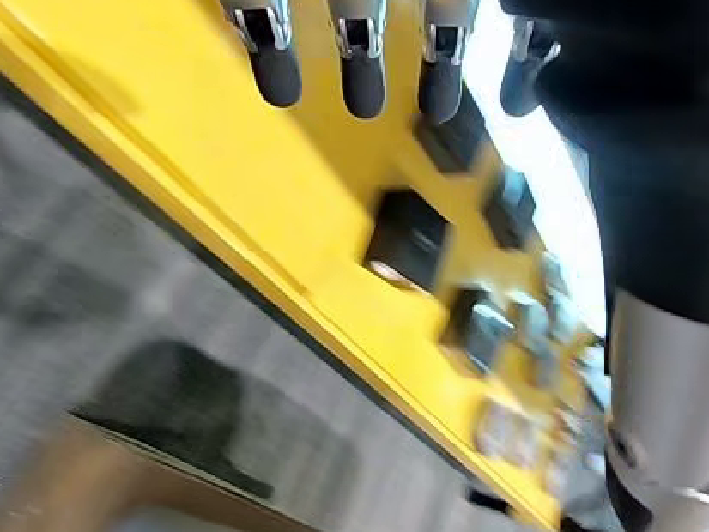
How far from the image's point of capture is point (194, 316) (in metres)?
0.705

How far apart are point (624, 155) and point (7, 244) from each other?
0.626m

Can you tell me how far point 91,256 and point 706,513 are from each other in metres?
0.628

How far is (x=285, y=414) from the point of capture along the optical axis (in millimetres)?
808

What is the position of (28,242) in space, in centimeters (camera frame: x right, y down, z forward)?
(-32.6, -2.6, 57.8)

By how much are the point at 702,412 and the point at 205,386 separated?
0.693m

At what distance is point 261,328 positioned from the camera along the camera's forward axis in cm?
77.6

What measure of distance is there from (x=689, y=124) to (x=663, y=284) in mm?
30

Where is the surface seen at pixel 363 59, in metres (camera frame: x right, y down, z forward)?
(0.003, -0.059, 0.145)

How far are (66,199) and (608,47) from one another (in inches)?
25.03

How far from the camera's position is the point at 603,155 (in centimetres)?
6.8

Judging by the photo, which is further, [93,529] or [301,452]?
[301,452]

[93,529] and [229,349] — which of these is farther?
[229,349]

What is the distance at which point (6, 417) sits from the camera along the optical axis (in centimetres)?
57.6

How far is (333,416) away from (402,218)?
0.445m

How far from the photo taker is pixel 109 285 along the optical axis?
2.087ft

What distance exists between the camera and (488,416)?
714mm

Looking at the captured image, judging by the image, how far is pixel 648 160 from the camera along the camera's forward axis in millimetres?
63

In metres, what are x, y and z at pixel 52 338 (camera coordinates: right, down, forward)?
(-0.313, 0.074, 0.601)

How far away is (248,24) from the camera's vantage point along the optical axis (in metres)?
0.143
